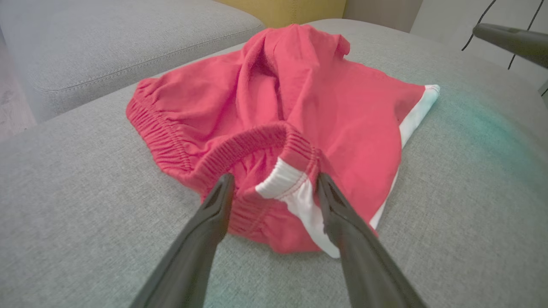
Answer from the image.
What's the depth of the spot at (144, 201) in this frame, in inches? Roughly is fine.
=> About 5 inches.
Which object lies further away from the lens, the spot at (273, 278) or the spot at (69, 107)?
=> The spot at (69, 107) is farther.
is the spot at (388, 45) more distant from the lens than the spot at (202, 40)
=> no
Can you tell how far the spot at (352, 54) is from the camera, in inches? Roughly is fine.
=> I'd say 13 inches.
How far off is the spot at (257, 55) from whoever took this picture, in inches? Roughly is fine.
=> 8 inches.
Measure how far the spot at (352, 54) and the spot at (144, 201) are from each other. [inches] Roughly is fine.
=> 13 inches or so.
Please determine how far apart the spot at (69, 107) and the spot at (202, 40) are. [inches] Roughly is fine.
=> It comes to 11 inches.
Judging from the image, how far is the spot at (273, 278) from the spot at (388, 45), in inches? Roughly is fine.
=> They're about 16 inches apart.
